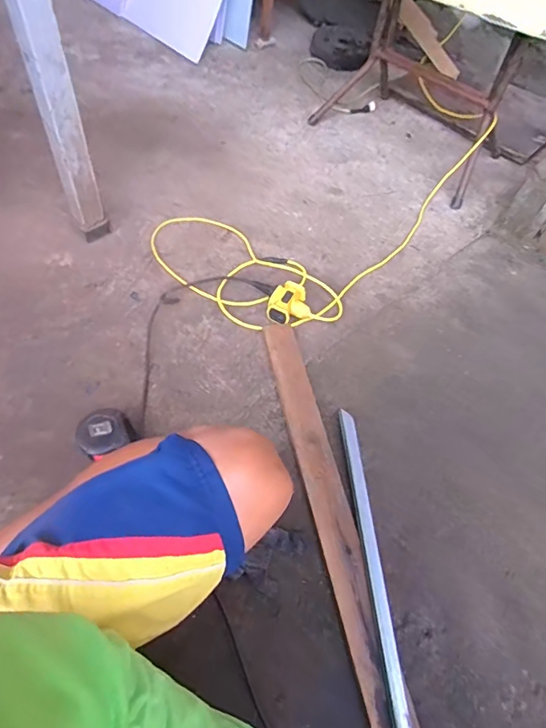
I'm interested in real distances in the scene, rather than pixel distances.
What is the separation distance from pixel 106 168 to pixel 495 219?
99.7 cm

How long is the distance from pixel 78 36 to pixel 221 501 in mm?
1705

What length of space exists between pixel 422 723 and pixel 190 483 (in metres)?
0.493

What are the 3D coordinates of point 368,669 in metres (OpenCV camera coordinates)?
(0.126, 0.405, 0.612)

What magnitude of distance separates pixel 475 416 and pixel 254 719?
2.019ft

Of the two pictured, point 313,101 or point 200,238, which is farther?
point 313,101

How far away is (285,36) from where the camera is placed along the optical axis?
5.436 ft

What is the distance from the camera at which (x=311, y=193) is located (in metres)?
1.202

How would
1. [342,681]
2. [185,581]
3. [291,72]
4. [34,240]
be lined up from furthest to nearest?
[291,72]
[34,240]
[342,681]
[185,581]

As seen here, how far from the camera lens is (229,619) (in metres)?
0.640

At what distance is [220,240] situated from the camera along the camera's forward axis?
106.5cm

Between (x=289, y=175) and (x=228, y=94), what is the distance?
1.371 ft

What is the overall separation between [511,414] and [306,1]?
1640 mm

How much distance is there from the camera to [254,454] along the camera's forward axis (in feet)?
1.463

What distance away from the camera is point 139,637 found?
41.4 cm

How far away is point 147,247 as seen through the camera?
1034 mm

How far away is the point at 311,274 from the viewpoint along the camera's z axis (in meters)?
1.034

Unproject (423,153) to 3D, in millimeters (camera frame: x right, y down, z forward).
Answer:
(434, -606, 1335)

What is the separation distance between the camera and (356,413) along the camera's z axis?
0.849 metres

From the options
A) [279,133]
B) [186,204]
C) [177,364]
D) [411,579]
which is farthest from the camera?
[279,133]

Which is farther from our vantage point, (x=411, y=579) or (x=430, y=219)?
(x=430, y=219)

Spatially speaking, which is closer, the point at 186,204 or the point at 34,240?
the point at 34,240

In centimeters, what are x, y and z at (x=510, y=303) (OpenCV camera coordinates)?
(52.2, -13.3, 101.9)
